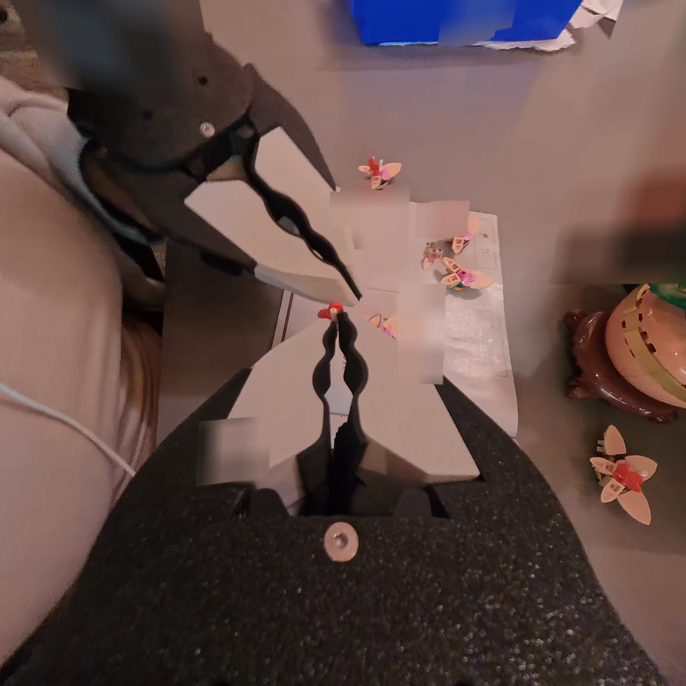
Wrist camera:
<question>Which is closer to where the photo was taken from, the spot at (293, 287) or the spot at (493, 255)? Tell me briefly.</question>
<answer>Should be the spot at (293, 287).</answer>
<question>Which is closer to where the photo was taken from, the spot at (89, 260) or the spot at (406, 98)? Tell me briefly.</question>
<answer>Should be the spot at (89, 260).</answer>
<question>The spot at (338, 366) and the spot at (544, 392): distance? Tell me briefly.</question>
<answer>Best guess: 153 mm.</answer>
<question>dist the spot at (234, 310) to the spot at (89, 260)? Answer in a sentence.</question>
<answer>It's about 85 mm.</answer>
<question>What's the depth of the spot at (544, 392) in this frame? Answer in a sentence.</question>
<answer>The depth is 211 mm.</answer>
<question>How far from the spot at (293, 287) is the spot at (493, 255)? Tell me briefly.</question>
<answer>Roughly 196 mm.</answer>
